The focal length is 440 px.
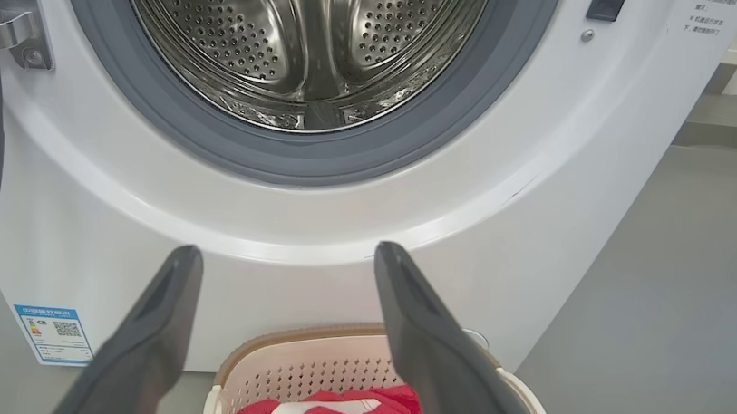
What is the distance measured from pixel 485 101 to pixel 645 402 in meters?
0.558

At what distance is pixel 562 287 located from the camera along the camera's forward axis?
1.521ft

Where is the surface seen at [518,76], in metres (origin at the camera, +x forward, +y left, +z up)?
(0.360, -0.112, 0.099)

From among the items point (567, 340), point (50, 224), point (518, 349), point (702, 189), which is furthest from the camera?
point (702, 189)

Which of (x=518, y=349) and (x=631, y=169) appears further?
(x=518, y=349)

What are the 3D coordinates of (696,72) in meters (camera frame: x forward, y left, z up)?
(0.342, -0.227, 0.094)

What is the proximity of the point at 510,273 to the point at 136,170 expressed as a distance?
367mm

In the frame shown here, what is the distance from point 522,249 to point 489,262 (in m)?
0.032

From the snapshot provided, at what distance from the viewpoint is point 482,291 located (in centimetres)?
47.3

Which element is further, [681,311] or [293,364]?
[681,311]

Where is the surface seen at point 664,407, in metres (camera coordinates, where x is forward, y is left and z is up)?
(0.682, -0.417, -0.286)

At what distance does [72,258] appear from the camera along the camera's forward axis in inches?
14.99

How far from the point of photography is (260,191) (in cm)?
40.9

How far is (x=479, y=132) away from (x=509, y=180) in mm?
53

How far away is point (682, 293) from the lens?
2.975 feet

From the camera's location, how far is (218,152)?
0.380 m

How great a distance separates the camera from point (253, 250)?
0.431 meters

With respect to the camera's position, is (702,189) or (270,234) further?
(702,189)

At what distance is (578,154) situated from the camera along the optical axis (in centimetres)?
38.9

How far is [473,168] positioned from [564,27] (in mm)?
125

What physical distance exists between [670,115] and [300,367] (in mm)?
396

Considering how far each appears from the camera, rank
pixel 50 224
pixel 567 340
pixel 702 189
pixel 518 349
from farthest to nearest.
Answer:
pixel 702 189 > pixel 567 340 > pixel 518 349 > pixel 50 224

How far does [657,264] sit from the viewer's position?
96.1 cm
